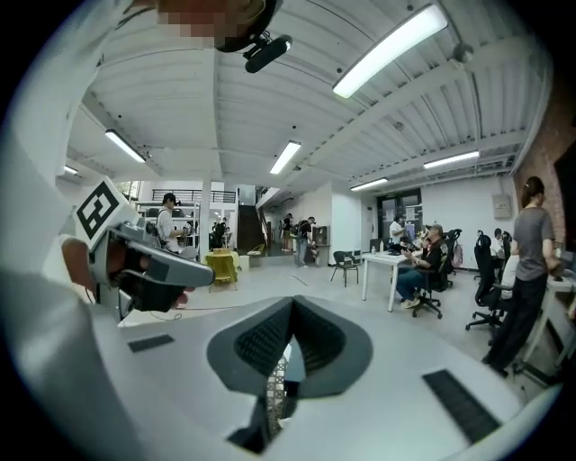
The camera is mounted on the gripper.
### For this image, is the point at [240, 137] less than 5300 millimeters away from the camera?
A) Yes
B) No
A) Yes

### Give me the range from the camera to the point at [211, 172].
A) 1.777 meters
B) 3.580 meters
B) 3.580 meters

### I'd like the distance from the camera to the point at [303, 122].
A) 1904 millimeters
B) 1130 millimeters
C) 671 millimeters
A) 1904 millimeters

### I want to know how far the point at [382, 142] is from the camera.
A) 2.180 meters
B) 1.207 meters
A) 2.180 meters

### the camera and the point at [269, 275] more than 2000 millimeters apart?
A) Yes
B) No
A) Yes

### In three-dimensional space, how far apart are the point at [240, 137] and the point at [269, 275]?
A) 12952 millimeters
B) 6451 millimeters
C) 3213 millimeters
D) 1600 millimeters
C) 3213 millimeters

